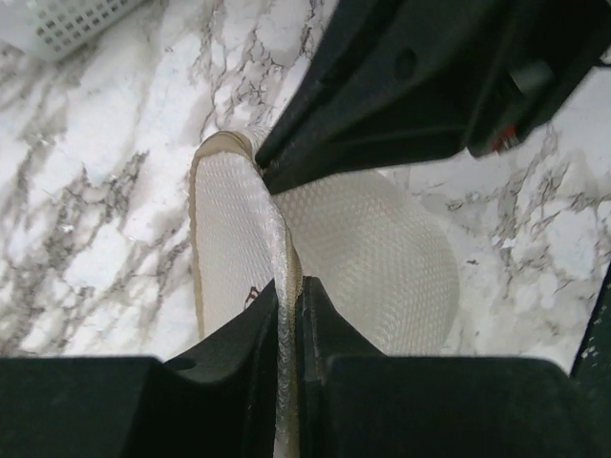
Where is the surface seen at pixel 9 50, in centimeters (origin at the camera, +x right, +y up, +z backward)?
(-28.4, 17.1, -39.9)

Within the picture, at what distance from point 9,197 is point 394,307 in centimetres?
34.6

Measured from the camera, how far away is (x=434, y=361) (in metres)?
0.033

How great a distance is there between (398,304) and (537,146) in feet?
0.762

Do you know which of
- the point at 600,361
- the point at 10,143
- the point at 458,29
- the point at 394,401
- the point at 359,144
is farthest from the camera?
the point at 10,143

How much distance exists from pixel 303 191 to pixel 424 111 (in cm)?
6.9

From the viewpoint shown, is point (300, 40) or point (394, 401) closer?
point (394, 401)

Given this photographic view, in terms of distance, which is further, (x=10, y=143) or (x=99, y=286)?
(x=10, y=143)

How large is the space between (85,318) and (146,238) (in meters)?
0.077

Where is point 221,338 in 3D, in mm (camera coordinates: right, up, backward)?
(-18, -24, -89)

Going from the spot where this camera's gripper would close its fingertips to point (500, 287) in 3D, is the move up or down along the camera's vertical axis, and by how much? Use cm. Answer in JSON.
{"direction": "down", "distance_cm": 2.4}

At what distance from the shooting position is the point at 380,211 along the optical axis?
209mm

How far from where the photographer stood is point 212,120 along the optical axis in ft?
1.194

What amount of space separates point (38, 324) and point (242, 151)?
26.2 cm

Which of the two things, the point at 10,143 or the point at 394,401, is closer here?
the point at 394,401

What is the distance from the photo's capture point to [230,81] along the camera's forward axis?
1.224ft

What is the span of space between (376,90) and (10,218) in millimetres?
358

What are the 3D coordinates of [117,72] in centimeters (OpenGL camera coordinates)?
(-17.3, 14.5, -38.4)

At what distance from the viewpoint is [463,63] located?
12.2cm

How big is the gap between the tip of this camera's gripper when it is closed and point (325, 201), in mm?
59

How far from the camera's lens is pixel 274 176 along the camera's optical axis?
0.529ft

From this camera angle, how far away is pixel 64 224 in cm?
34.7

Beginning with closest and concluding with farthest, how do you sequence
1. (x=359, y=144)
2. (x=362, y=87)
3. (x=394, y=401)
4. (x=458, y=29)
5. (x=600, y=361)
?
1. (x=394, y=401)
2. (x=458, y=29)
3. (x=362, y=87)
4. (x=359, y=144)
5. (x=600, y=361)

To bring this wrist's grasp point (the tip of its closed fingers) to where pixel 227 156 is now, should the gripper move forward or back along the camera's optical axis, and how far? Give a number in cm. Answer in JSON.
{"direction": "forward", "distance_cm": 3.1}

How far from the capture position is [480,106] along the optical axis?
12.9cm

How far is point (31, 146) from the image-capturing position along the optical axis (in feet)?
1.213

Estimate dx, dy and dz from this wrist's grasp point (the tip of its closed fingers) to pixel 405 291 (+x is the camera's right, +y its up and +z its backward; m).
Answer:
(0.052, -0.009, -0.045)
